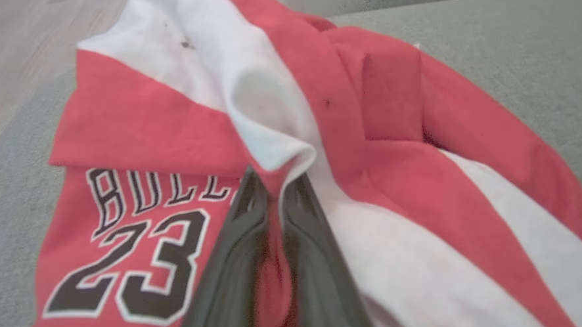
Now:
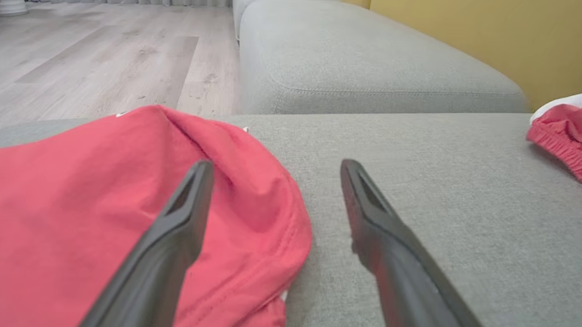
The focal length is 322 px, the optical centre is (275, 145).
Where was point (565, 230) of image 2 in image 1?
out of view
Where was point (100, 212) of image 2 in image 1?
hidden
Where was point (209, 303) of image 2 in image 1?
out of view
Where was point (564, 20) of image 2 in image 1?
out of view
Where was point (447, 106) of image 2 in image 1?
out of view
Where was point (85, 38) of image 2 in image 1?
out of view
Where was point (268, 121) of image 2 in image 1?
[404, 22]
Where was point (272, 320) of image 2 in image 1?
out of view
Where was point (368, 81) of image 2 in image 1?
out of view
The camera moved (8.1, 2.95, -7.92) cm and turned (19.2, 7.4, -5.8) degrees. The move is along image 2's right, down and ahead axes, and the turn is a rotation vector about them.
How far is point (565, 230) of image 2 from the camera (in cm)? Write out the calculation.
In image 1: out of view, so can't triangulate
Estimated depth ≈ 21.8 cm
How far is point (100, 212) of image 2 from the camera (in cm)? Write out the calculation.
In image 1: hidden, so can't triangulate
Estimated depth ≈ 16.2 cm
